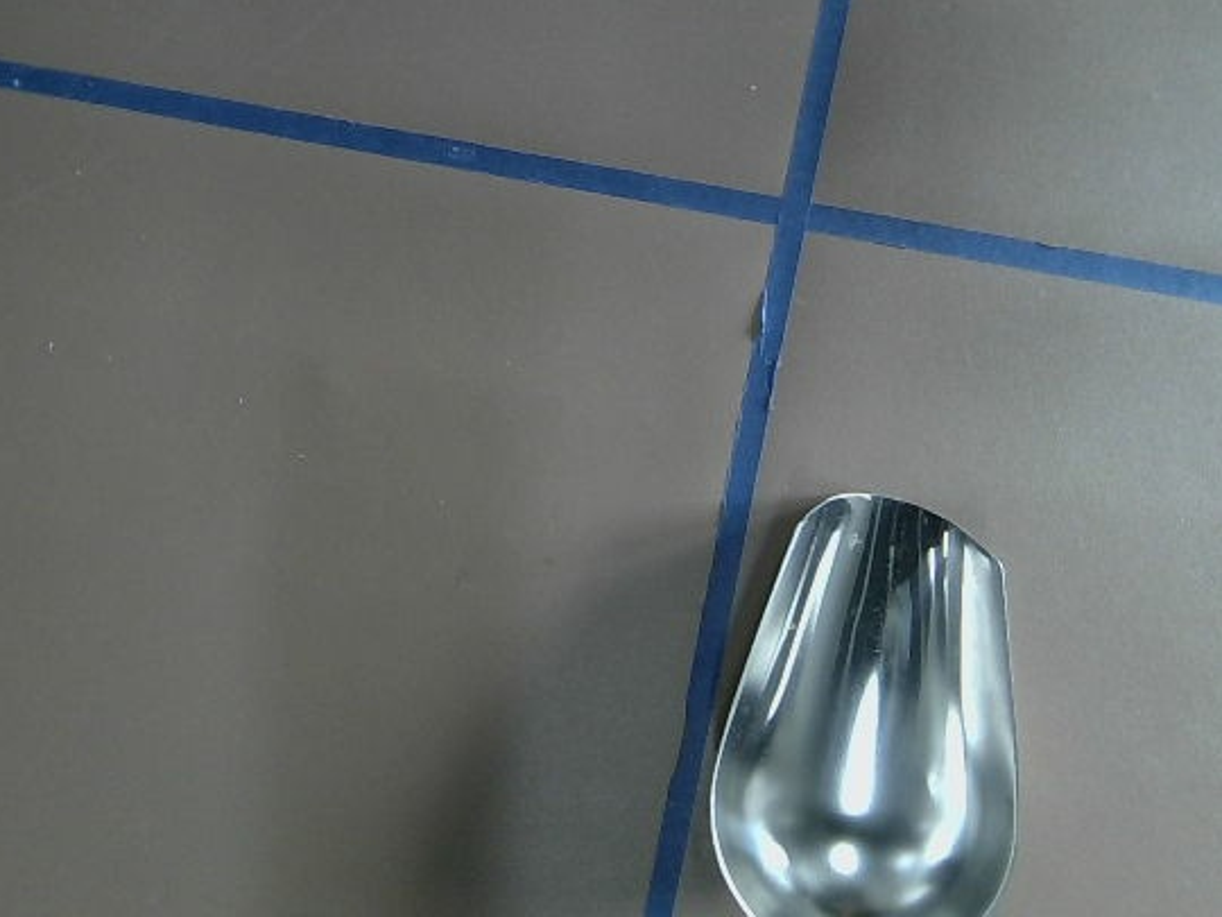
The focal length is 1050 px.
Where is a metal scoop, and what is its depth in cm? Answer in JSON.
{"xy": [865, 780], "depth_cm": 34.7}
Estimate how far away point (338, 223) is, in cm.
37.9
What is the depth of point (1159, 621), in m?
0.365
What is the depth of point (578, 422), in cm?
37.5
